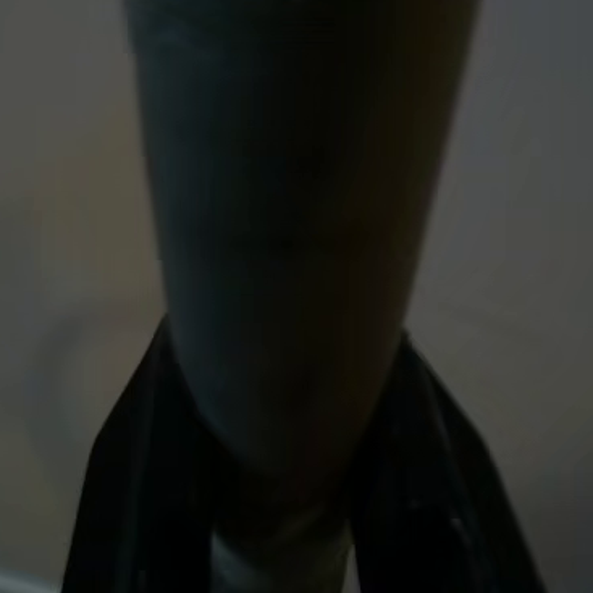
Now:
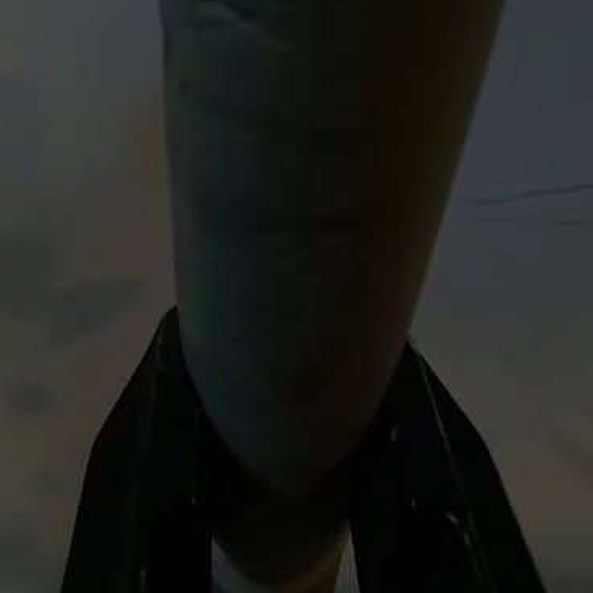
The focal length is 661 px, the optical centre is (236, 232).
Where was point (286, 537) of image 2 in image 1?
on the gripper
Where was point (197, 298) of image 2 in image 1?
on the gripper
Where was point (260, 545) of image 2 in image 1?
on the gripper
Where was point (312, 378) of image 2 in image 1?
on the gripper
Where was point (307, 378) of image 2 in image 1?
on the gripper
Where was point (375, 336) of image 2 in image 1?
on the gripper
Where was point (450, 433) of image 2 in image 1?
on the gripper
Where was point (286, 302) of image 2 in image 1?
on the gripper
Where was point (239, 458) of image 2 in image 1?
on the gripper
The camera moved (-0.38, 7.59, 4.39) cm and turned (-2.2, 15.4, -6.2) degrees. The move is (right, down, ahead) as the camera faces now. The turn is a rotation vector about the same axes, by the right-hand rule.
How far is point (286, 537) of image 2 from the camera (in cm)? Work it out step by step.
Same point in image 1: it moves with the camera, so can't triangulate
Depth by eye ≈ 8.1 cm
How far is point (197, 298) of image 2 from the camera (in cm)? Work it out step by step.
Same point in image 1: it moves with the camera, so can't triangulate
Depth by eye ≈ 6.4 cm
